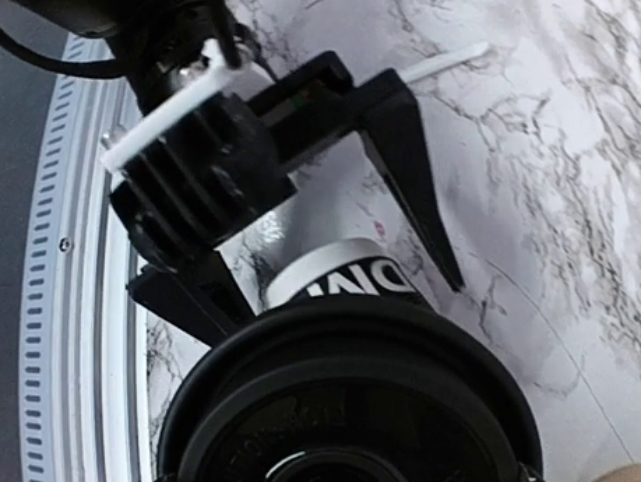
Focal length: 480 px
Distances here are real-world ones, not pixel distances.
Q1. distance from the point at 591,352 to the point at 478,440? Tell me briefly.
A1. About 16.3 cm.

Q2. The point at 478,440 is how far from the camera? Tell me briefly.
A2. 8.3 cm from the camera.

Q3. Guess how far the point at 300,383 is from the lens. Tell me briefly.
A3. Roughly 8.4 cm.

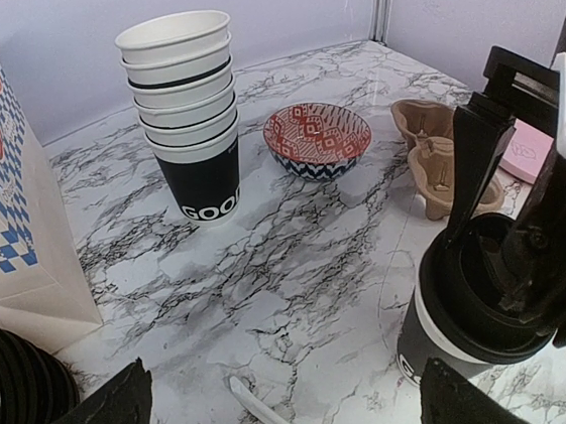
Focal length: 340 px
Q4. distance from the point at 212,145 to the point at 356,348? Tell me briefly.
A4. About 20.0 cm.

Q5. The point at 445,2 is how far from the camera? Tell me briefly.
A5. 58.7 cm from the camera.

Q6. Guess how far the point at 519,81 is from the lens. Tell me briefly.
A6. Roughly 10.2 cm.

